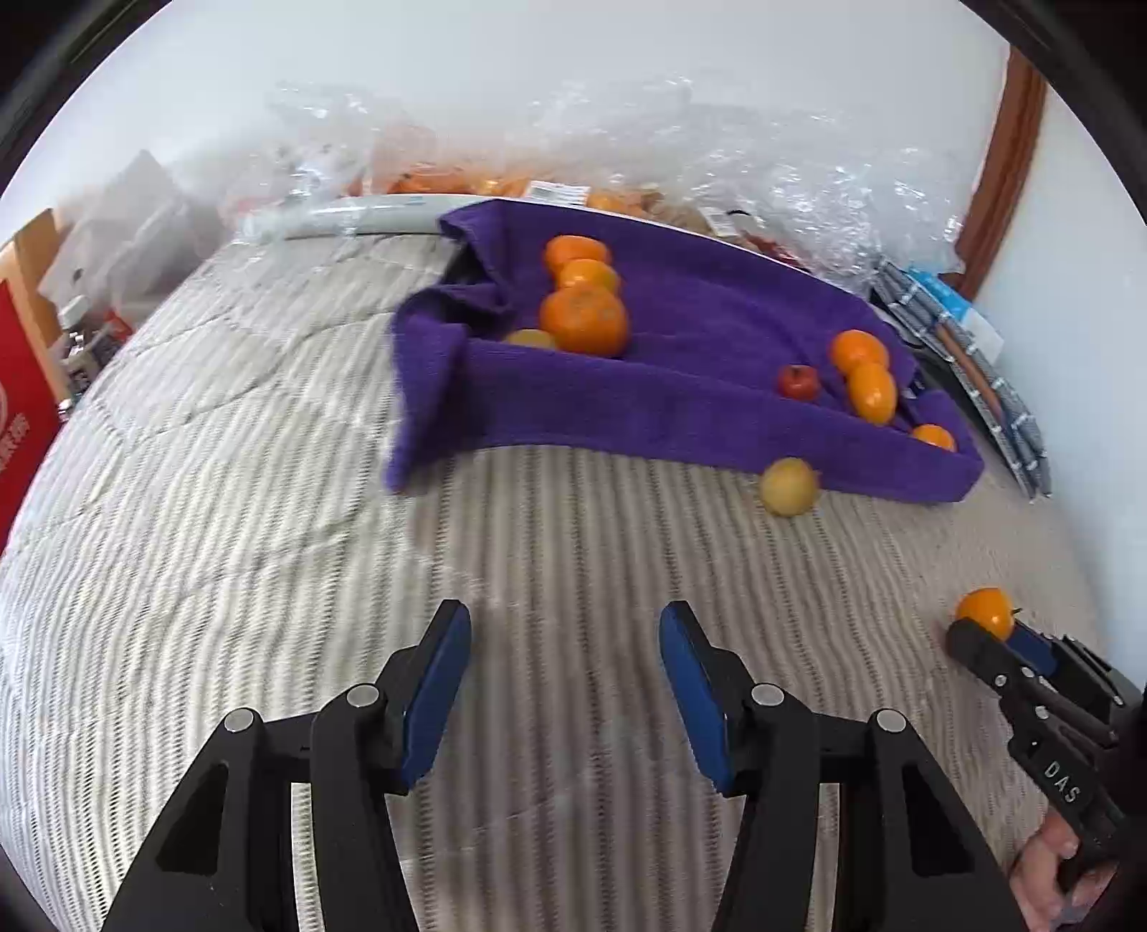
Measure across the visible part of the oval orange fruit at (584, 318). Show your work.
Actual size ≈ 4.1 cm
Edge pixels: (539, 312), (629, 325)
Size in the image = √((629 - 539)² + (325 - 312)²) = 91 px
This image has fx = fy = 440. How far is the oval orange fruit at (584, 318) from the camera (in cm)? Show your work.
Depth = focal length · actual size / size in the image = 440 · 4.1 / 91 = 19.8 cm
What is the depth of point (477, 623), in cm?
12.3
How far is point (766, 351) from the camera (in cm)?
24.5
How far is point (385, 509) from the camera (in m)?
0.142
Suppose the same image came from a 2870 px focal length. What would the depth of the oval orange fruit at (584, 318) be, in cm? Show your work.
Depth = focal length · actual size / size in the image = 2870 · 4.1 / 91 = 129.3 cm
